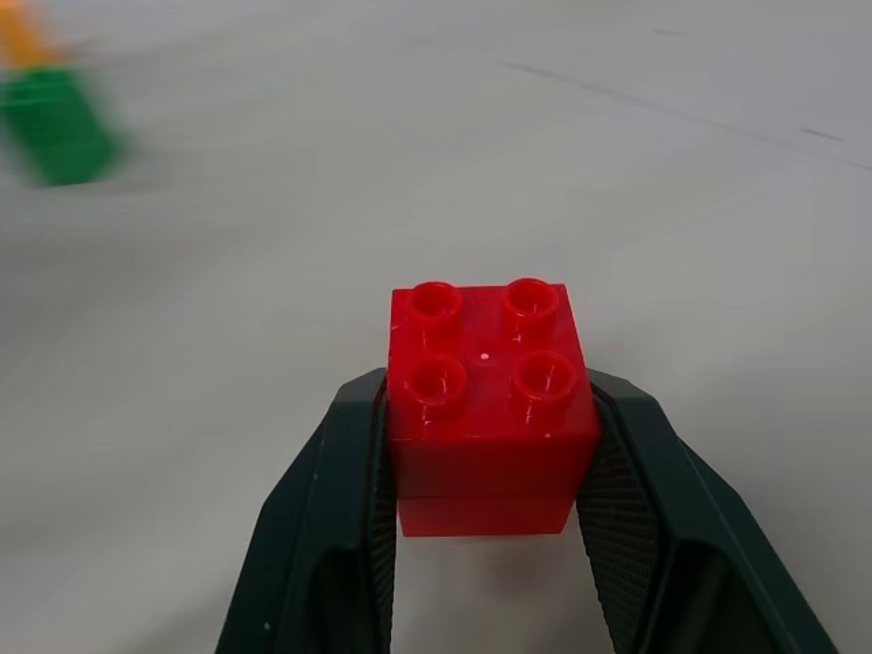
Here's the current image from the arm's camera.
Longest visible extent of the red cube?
Roughly 4.2 cm
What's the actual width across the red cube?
Roughly 2.9 cm
